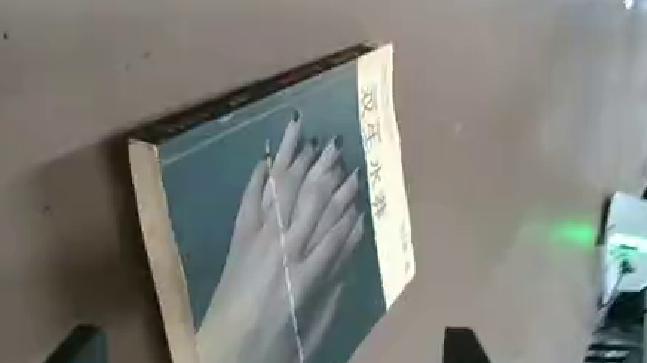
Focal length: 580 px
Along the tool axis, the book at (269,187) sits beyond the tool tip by 10.2 centimeters.
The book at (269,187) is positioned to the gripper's left.
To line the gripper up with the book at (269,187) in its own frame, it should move 1.1 centimeters to the left and 2.2 centimeters up.
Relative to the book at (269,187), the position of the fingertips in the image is lower.
